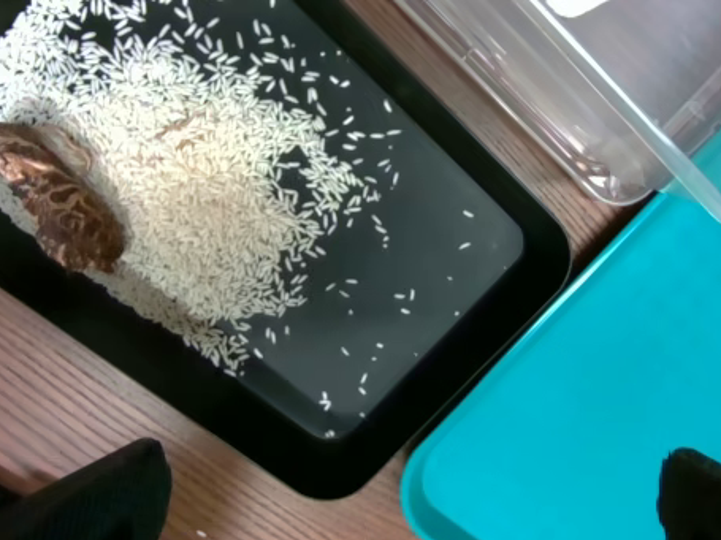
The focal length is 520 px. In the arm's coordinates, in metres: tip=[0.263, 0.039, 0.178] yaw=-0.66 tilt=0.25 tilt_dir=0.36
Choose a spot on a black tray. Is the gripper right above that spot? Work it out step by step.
Black tray: at (325, 450)
Where the gripper would land: (369, 265)
Gap right in the picture ≈ -0.026 m
Gap up in the picture ≈ -0.108 m
Picture right, in the arm's axes = (cos(yaw), sin(yaw)) = (cos(-0.66), sin(-0.66)) = (0.790, -0.613)
Picture up, in the arm's axes = (-sin(yaw), cos(yaw)) = (0.613, 0.790)
Move = gap right × picture right + gap up × picture up = -0.026 × (0.790, -0.613) + (-0.108) × (0.613, 0.790) = (-0.087, -0.069) m
Target = tip + move = (0.263, 0.039) + (-0.087, -0.069) = (0.176, -0.030) m
Length of the move = √((-0.087)² + (-0.069)²) = 0.111 m
Lined up (within 0.02 m)? 0.111 ≥ 0.02, so no
